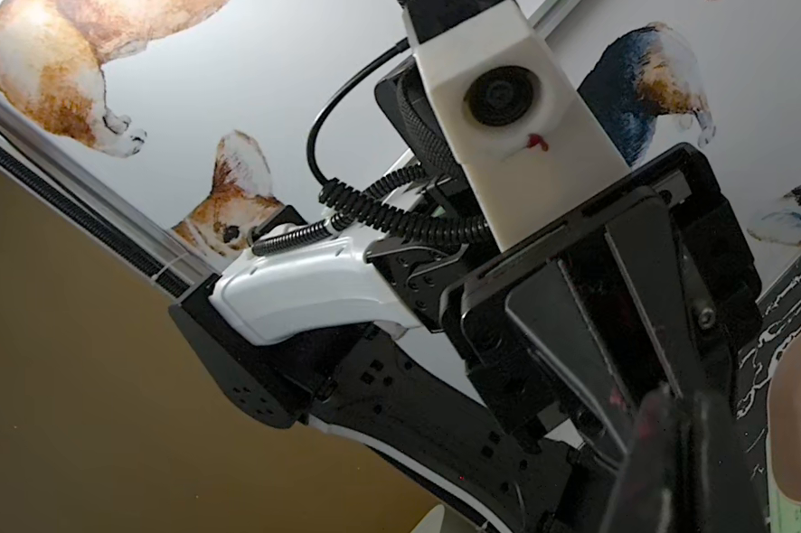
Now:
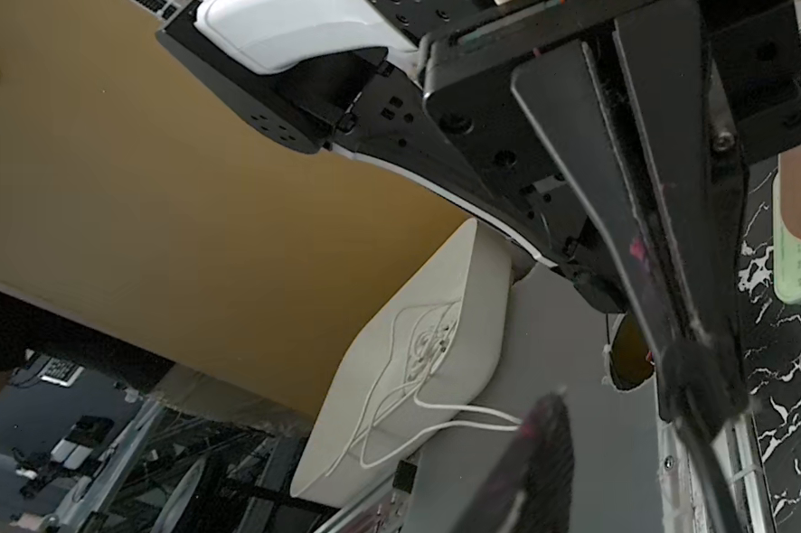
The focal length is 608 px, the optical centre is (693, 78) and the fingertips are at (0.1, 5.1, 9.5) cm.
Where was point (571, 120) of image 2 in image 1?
[555, 316]
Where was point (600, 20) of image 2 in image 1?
[593, 229]
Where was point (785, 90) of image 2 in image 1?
[741, 281]
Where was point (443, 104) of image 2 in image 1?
[474, 322]
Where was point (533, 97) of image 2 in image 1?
[526, 310]
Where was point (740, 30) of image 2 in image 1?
[699, 227]
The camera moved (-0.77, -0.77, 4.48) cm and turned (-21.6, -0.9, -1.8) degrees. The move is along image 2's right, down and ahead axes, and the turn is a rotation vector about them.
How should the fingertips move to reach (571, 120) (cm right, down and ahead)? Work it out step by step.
Same point in image 1: (555, 316)
Lens distortion: small, but non-square pixels can throw off triangulation
Depth ≈ 13.0 cm
Right of the camera = (x − centre x) × depth / focal length = (571 − 693) × 13.0 / 608 = -2.6 cm
Down from the camera = (y − centre y) × depth / focal length = (120 − 78) × 13.0 / 608 = 0.9 cm
From the fingertips = (right, down, depth) − fingertips = (-2.6, 0.9, 13.0) − (0.1, 5.1, 9.5) = (-2.7, -4.2, 3.5) cm
Would closing now pinch that exact spot? no
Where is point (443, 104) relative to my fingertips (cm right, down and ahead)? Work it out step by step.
Same point in image 1: (474, 322)
Lens distortion: small, but non-square pixels can throw off triangulation
Depth ≈ 13.9 cm
Right of the camera = (x − centre x) × depth / focal length = (443 − 693) × 13.9 / 608 = -5.7 cm
Down from the camera = (y − centre y) × depth / focal length = (104 − 78) × 13.9 / 608 = 0.6 cm
From the fingertips = (right, down, depth) − fingertips = (-5.7, 0.6, 13.9) − (0.1, 5.1, 9.5) = (-5.8, -4.5, 4.4) cm
Would closing now pinch that exact spot? no
